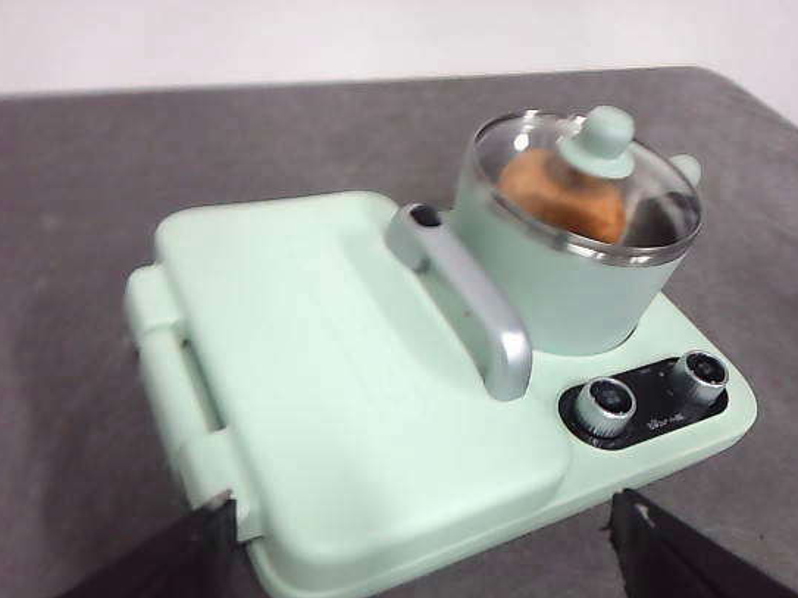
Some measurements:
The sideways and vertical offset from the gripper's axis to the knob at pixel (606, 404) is 10.6 cm right and 9.7 cm down.
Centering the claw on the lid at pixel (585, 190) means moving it 10.1 cm right and 1.9 cm up.
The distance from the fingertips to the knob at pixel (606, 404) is 29.5 cm.
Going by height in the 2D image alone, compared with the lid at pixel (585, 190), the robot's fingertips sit lower.
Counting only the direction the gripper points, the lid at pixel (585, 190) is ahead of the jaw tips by 33.1 cm.
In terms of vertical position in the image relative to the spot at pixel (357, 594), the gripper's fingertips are further up.
